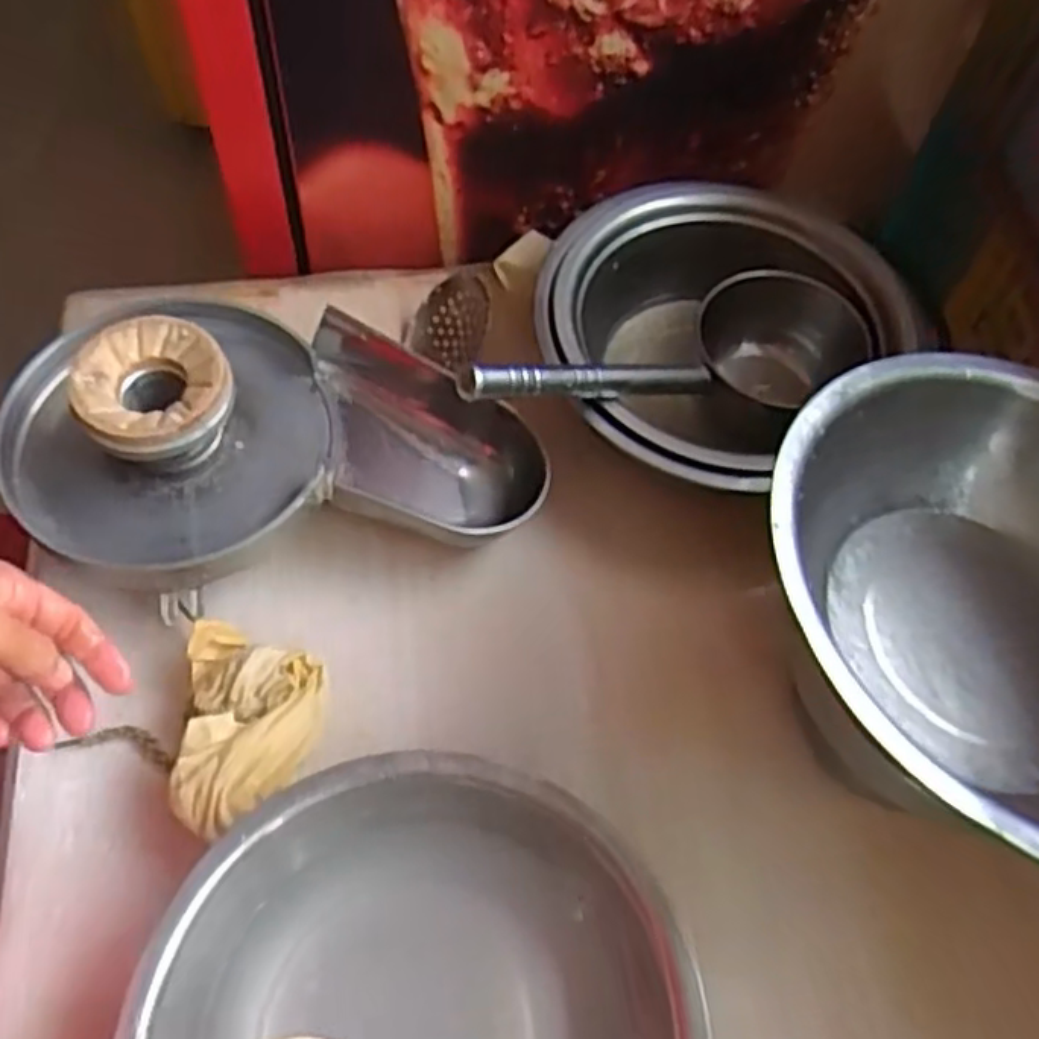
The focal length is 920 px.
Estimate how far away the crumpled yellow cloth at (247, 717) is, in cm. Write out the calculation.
Opposite edges: (238, 631), (207, 842)
Physical size ≈ 14.4 cm
Size in pixels = √((238 - 207)² + (842 - 631)²) = 213 px
Distance from the camera = focal length · physical size / size in pixels = 920 · 14.4 / 213 = 62.2 cm
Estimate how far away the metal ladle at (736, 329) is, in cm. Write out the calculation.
Opposite edges: (471, 366), (856, 366)
Physical size ≈ 30.6 cm
Size in pixels = 856 - 471 = 385 px
Distance from the camera = focal length · physical size / size in pixels = 920 · 30.6 / 385 = 73.1 cm
